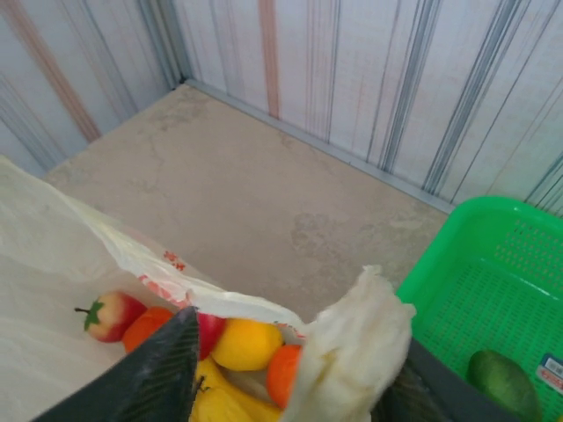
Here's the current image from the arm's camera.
Question: Which is closer to the camera if you compare the spot at pixel x=493, y=145 and the spot at pixel x=171, y=29?
Answer: The spot at pixel x=493, y=145.

Question: Distance of the spot at pixel x=325, y=268 relative to the spot at pixel x=463, y=393? No need to be exact.
Answer: 45 cm.

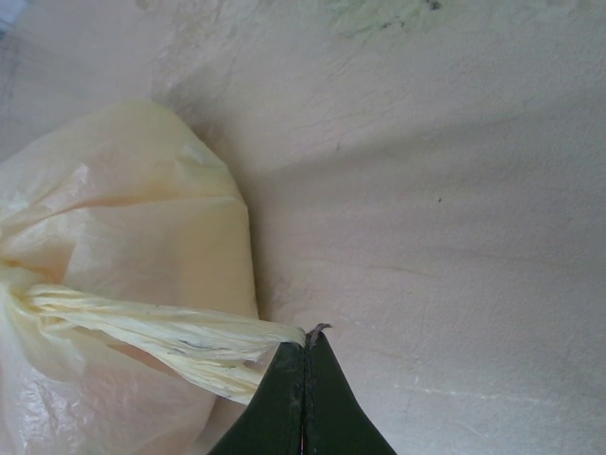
Question: Which is closer to the camera if you compare the spot at pixel x=582, y=198 and the spot at pixel x=348, y=139?
Answer: The spot at pixel x=582, y=198.

Question: Distance of the spot at pixel x=603, y=299 relative to the spot at pixel x=105, y=345? No need to be exact.
Answer: 21 cm.

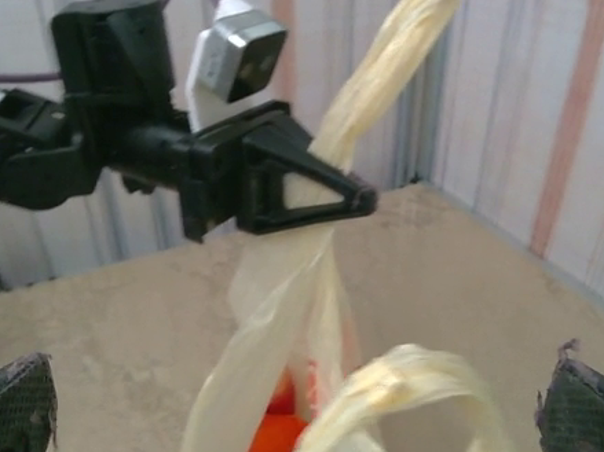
Question: Which is closer to the camera if you compare the spot at pixel x=487, y=197 and the spot at pixel x=102, y=316?
Answer: The spot at pixel x=102, y=316.

Question: Distance of the spot at pixel x=6, y=50 relative to the spot at pixel x=183, y=408? No need to be exact.
Answer: 49 cm.

